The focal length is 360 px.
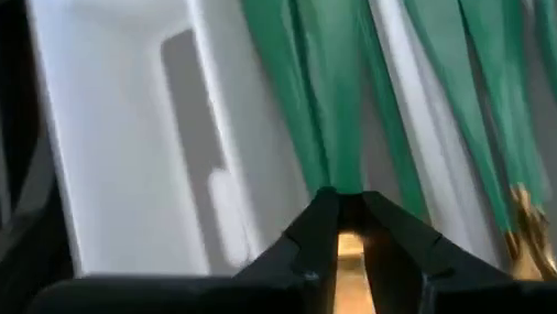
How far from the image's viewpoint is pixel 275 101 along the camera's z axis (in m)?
0.131

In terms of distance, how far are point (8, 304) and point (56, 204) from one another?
0.121 ft

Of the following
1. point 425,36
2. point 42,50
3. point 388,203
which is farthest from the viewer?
point 42,50

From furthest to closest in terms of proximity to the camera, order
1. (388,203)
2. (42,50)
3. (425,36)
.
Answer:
(42,50), (425,36), (388,203)

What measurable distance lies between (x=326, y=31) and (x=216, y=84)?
41 millimetres

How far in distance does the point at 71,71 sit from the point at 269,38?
7.8 cm

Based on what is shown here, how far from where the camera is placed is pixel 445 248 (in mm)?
66

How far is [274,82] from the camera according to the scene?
0.421 ft

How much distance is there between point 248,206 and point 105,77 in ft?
0.271

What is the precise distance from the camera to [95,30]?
0.149 metres

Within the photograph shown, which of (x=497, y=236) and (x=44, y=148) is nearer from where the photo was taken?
(x=497, y=236)

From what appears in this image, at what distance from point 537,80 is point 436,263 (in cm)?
9.0

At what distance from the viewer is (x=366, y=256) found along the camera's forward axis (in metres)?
0.091

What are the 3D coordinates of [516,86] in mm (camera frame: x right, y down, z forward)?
(76, -22, 107)

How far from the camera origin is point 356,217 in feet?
0.339

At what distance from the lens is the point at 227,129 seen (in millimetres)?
119

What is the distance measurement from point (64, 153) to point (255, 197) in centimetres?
7.4

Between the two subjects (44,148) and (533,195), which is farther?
(44,148)

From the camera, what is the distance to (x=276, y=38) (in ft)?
0.409

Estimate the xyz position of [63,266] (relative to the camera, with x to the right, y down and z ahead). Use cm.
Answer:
(-8.3, 4.2, 14.5)

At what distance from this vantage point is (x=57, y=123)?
0.136 meters

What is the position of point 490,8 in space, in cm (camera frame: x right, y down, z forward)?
(6.9, -4.8, 10.8)

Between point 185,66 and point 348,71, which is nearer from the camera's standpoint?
point 348,71
